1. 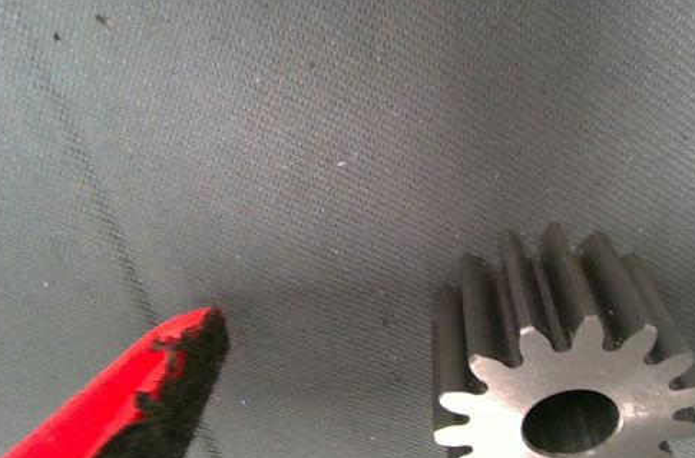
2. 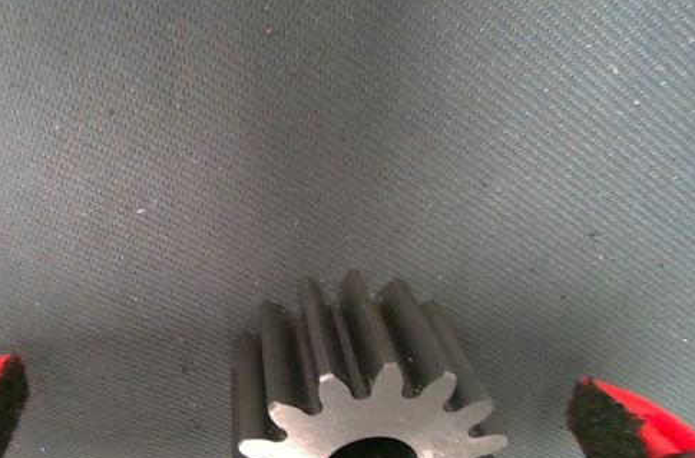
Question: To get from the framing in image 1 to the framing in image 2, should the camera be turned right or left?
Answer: right

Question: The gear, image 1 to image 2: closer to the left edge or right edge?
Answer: left edge

